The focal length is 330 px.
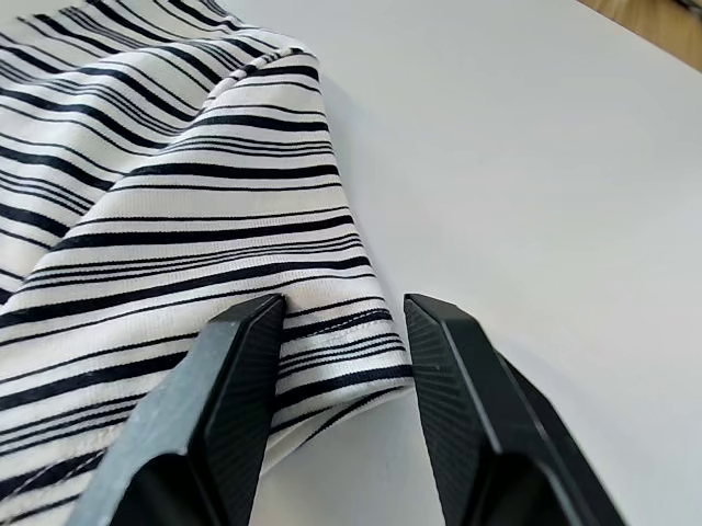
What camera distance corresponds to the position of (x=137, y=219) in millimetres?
99

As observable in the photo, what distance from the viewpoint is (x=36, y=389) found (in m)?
0.075

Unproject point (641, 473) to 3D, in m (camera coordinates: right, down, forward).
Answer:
(0.088, 0.058, 0.099)

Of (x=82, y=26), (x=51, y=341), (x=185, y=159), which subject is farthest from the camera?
(x=82, y=26)

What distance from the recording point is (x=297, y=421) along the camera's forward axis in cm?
8.5

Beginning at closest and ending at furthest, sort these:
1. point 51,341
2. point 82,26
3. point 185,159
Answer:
point 51,341 < point 185,159 < point 82,26

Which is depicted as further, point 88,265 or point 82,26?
point 82,26

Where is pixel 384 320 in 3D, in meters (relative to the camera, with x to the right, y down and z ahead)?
(0.010, 0.012, 0.099)

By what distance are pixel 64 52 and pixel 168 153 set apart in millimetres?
87

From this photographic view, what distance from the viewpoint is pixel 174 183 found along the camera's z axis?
105 millimetres

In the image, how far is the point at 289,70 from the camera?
133mm

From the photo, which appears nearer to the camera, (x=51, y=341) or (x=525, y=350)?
(x=51, y=341)

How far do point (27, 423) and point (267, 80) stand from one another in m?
0.129

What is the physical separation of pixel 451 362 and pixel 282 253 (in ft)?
0.211

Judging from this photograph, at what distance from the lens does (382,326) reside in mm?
98

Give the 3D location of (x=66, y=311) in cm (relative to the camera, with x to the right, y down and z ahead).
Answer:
(-7.4, 0.8, 8.6)

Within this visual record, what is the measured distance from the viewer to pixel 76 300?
88 millimetres

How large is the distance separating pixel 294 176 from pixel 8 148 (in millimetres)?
93

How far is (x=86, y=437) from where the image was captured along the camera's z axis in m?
0.075

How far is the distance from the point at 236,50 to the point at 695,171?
244 mm

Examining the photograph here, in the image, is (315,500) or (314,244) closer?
(315,500)

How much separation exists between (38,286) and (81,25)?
141mm

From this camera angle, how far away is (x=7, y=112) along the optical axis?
0.111m
